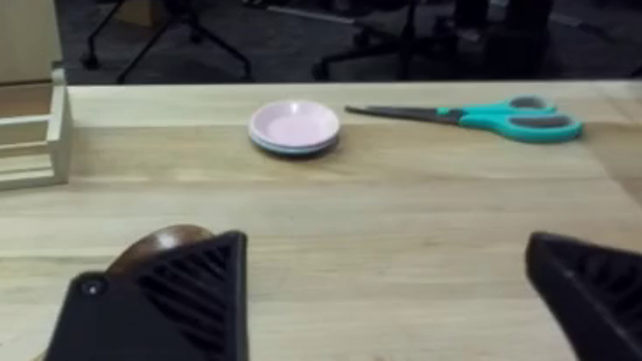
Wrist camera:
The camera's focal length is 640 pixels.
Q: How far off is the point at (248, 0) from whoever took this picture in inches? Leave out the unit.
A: 136.1
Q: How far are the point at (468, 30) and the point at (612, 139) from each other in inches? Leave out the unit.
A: 103.7
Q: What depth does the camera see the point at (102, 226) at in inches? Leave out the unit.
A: 18.1
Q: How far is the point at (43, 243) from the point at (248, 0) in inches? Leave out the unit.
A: 125.5
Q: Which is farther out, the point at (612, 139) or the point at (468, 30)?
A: point at (468, 30)
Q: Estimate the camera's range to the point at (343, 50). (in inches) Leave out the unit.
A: 117.2
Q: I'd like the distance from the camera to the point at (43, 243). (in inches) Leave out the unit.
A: 17.4
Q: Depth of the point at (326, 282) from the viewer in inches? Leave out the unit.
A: 16.8
